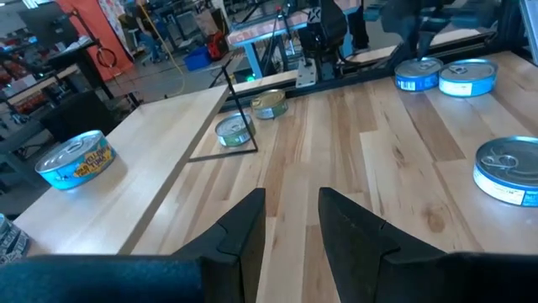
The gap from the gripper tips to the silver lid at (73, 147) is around thirty-seven centimetres.
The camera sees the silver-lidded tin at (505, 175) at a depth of thirty centimetres.
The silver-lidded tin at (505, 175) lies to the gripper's right.
